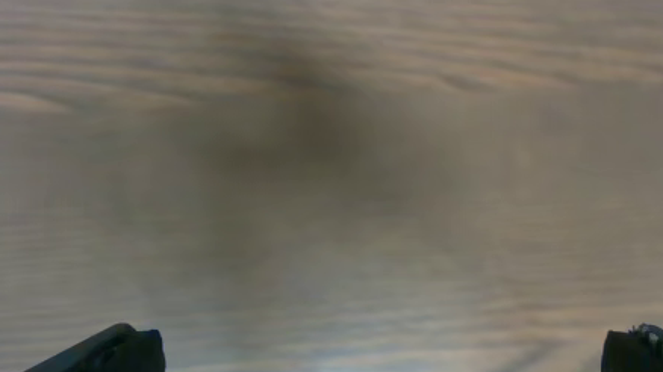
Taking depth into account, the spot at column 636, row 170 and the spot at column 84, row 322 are 14.9 inches apart.
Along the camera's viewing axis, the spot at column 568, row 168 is 13.4 inches out.
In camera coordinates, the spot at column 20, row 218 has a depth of 11.7 inches.
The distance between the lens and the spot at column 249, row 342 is 11.4 inches.
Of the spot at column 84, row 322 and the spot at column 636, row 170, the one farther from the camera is the spot at column 636, row 170.
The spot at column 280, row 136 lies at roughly 12.8 inches from the camera.
